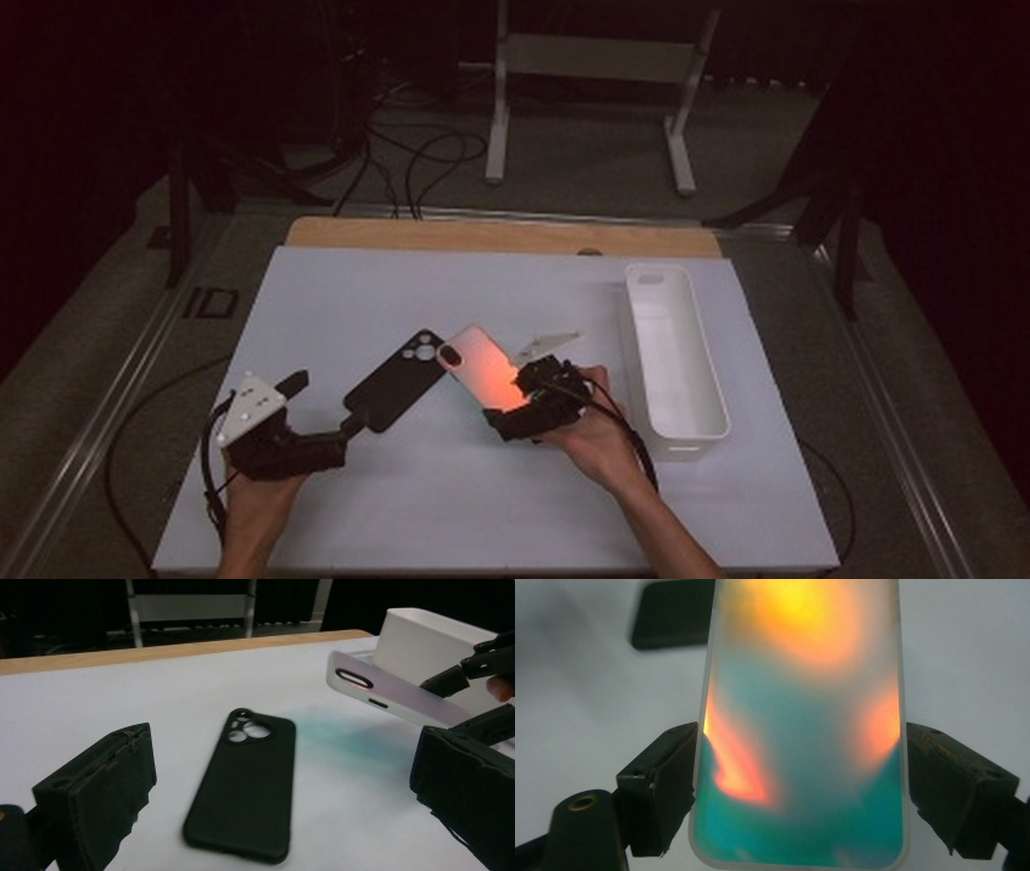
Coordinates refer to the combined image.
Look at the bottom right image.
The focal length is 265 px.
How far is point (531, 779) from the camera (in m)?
0.180
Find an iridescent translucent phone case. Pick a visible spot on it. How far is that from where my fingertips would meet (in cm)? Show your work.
Where the fingertips would meet: at (792, 739), depth ≈ 11.2 cm
Iridescent translucent phone case: at (807, 701), depth ≈ 8.4 cm
Ahead = object depth − fingertip depth = 8.4 − 11.2 = -2.8 cm
Right of the fingertips ≈ 0.2 cm
Down from the fingertips ≈ -1.4 cm
Distance = √(ahead² + right² + down²) = √((-2.8)² + 0.2² + (-1.4)²) = 3.1 cm
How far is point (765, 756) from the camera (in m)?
0.082
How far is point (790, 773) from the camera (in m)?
0.081
